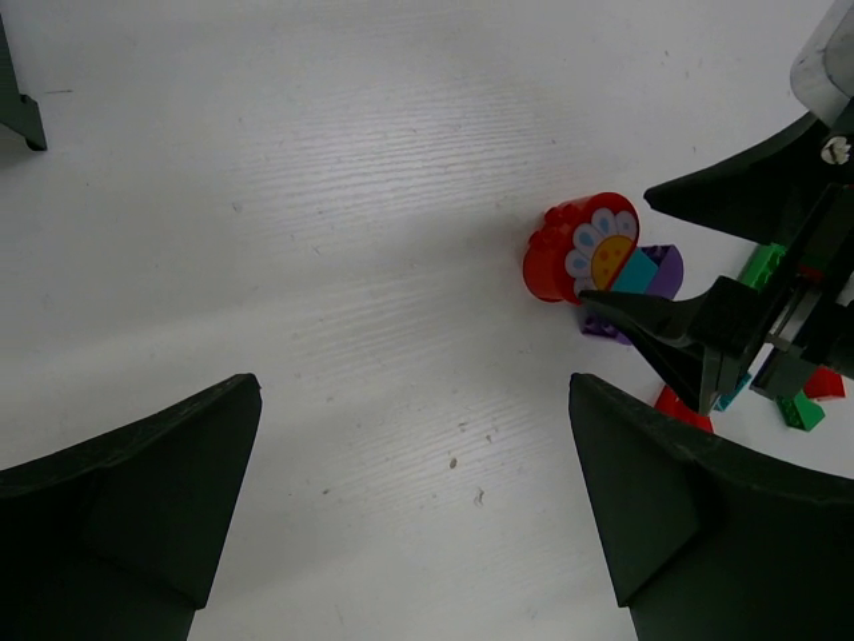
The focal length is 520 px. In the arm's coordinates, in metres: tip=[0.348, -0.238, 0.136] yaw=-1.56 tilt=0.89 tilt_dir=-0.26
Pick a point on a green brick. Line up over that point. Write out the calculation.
Green brick: pixel (802, 414)
Where the gripper would land: (344, 349)
Gap right in the picture ~ 0.311 m
Gap up in the picture ~ -0.056 m
Picture right, in the arm's axes = (cos(yaw), sin(yaw)) = (cos(-1.56), sin(-1.56)) = (0.011, -1.000)
Picture up, in the arm's axes = (-sin(yaw), cos(yaw)) = (1.000, 0.011)
Move = gap right * picture right + gap up * picture up = 0.311 * (0.011, -1.000) + (-0.056) * (1.000, 0.011) = (-0.053, -0.312) m
New position = tip + move = (0.348, -0.238) + (-0.053, -0.312) = (0.295, -0.550) m
Length of the move = sqrt((-0.053)**2 + (-0.312)**2) = 0.316 m
Lined up before the move (within 0.02 m)? 0.316 >= 0.02, so no
